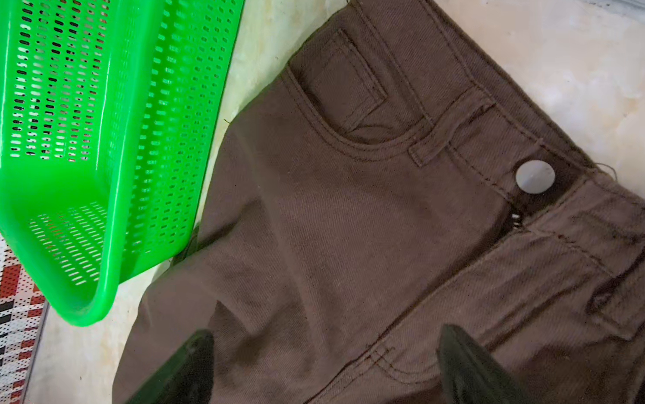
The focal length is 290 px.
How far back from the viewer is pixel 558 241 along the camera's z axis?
14.9 cm

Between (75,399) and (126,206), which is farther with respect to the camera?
(75,399)

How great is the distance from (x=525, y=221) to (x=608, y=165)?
4.9 cm

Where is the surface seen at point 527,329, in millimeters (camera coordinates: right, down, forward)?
(111, 64, 160)

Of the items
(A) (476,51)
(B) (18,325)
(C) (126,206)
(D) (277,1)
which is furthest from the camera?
(B) (18,325)

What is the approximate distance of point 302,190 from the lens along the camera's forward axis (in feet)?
0.693

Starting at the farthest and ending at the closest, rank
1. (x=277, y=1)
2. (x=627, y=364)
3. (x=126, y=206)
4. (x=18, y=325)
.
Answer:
(x=18, y=325), (x=277, y=1), (x=126, y=206), (x=627, y=364)

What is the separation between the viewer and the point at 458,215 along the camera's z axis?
18.2 centimetres

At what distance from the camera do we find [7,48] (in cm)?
29.3

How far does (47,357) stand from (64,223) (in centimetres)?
32.8

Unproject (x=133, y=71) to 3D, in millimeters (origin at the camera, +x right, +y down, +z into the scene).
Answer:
(-121, -78, 182)

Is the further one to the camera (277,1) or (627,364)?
(277,1)

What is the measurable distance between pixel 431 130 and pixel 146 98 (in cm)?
18.8

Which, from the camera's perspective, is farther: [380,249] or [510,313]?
[380,249]

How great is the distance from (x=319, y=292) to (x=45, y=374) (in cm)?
59.1

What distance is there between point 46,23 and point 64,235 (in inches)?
8.45

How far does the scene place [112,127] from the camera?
14.63 inches

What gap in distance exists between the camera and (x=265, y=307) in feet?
0.818

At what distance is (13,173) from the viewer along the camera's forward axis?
330 millimetres

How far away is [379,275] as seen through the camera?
0.657 ft

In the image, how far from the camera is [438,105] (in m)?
0.183

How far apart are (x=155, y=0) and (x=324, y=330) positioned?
23.3 centimetres

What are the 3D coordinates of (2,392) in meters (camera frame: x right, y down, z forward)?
(-0.632, 0.348, 0.589)
